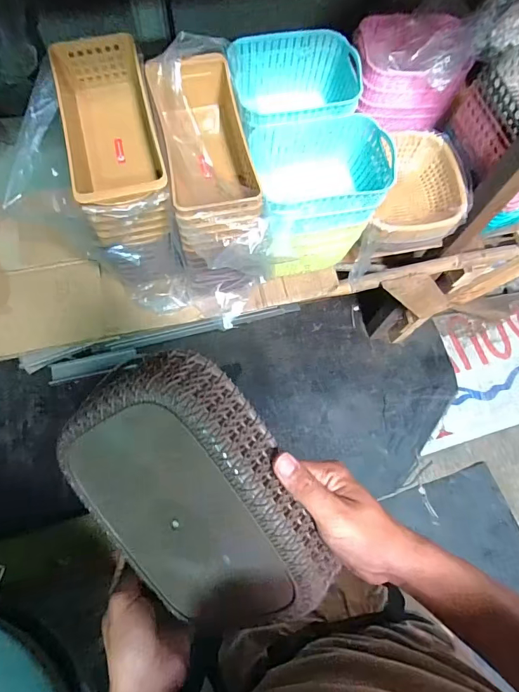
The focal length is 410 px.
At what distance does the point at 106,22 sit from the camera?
0.953 meters

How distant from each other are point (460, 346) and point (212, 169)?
119.5 cm

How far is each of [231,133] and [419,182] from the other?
18.45 inches

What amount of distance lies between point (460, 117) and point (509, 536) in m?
1.216

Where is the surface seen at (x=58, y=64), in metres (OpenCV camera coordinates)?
(-0.329, -0.460, 0.672)

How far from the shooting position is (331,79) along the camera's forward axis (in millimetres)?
818

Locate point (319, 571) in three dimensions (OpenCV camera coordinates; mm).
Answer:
(47, 175, 320)

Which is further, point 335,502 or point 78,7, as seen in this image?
point 78,7

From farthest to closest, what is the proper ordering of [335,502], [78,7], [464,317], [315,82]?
1. [464,317]
2. [78,7]
3. [315,82]
4. [335,502]

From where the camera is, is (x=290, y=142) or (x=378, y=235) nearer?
(x=290, y=142)

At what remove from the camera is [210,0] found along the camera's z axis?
3.274 feet

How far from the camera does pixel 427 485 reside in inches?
52.92

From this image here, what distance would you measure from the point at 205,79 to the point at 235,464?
678 mm

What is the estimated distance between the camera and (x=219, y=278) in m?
0.841

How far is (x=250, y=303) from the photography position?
2.998 feet

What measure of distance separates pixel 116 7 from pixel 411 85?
68.5 centimetres

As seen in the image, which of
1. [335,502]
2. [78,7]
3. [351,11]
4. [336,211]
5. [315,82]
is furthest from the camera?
[351,11]

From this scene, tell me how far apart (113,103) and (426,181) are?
2.174ft

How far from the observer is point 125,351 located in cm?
147.6

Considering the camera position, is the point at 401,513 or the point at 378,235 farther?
the point at 401,513

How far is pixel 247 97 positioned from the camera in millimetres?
818

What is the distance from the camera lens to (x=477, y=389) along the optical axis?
4.800 ft

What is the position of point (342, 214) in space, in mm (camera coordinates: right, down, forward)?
(145, -230, 722)
